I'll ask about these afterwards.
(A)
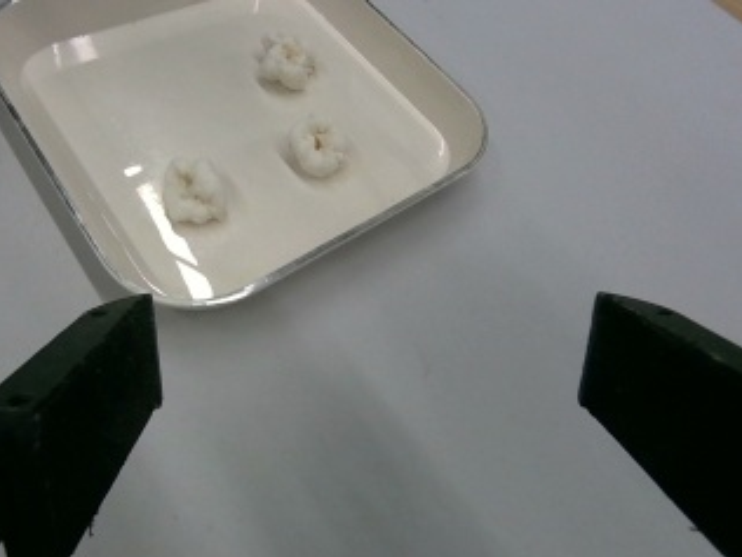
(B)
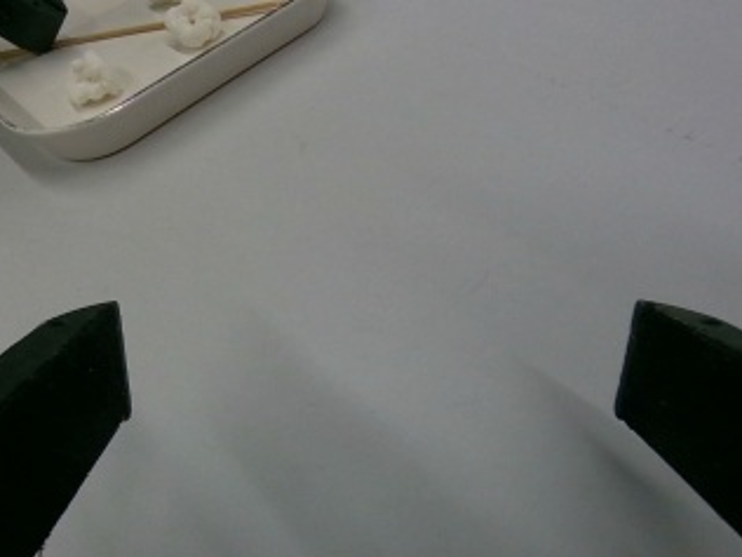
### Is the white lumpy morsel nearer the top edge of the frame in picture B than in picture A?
yes

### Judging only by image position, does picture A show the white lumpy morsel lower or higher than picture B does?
lower

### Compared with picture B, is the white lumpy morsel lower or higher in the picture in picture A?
lower

